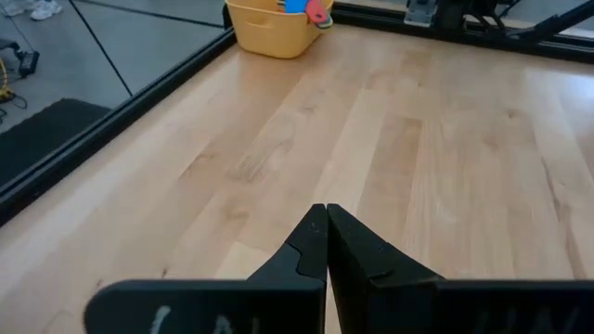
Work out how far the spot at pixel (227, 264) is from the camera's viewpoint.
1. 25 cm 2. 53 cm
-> 1
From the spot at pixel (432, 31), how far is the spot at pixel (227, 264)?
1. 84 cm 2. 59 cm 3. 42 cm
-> 2
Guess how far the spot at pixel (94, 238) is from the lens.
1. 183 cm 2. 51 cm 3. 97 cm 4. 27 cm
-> 4
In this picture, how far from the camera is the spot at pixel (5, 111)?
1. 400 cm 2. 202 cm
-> 2
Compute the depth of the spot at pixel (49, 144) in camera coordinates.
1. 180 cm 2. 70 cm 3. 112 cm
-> 1
